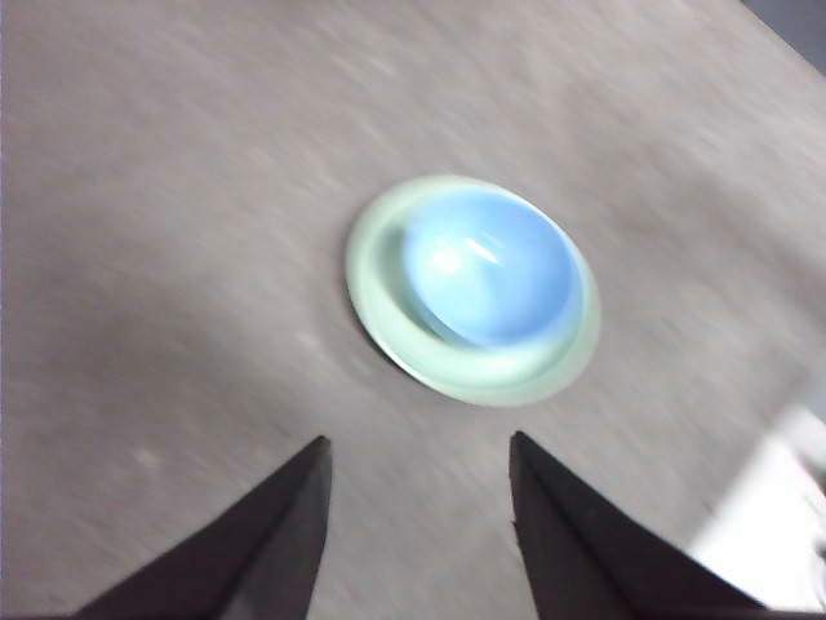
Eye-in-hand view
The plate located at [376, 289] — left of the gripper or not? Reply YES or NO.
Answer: YES.
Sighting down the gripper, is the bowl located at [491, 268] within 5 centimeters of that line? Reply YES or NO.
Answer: NO.
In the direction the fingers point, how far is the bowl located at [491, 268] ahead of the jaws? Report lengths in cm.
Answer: Looks like 36.7 centimeters.
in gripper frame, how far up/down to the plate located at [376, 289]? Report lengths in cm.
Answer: It's 7.1 centimeters down.
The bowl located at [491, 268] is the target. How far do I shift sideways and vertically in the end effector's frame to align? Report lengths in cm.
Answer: Go 5.6 centimeters right and 6.7 centimeters down.
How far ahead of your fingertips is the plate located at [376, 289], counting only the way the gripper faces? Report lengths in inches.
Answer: 12.6 inches in the pointing direction.
